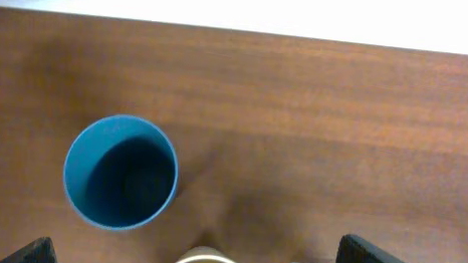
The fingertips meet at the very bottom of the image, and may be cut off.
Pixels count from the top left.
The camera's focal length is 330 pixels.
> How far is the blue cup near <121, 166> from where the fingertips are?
0.304 metres
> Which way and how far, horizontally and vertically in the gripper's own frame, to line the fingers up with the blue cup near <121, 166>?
0.094 metres to the left, 0.126 metres down
